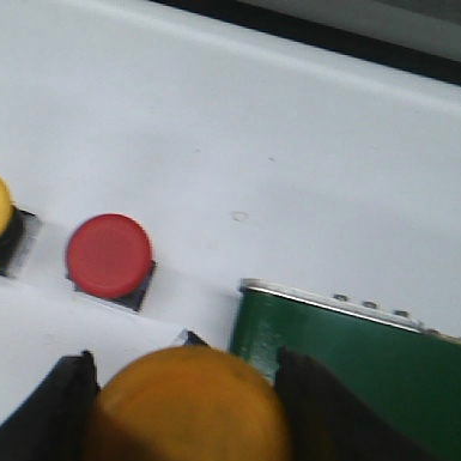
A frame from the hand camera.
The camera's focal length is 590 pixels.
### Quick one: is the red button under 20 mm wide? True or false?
false

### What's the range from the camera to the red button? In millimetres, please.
258

